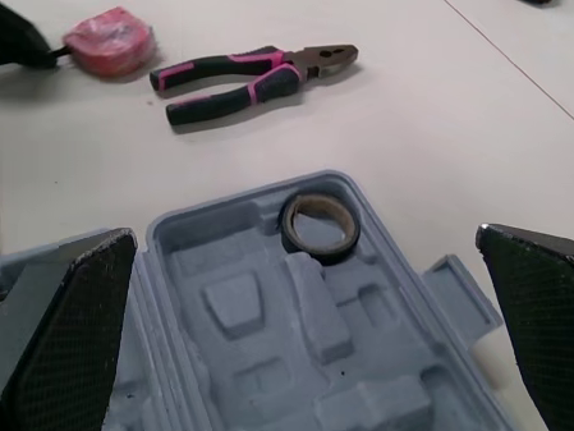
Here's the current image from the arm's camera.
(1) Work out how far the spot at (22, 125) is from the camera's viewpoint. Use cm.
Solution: ~32.8cm
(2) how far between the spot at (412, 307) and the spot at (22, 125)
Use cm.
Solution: ~27.3cm
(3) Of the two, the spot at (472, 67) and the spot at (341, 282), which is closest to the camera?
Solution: The spot at (341, 282)
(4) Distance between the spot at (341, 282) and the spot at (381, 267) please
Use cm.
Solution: ~2.3cm
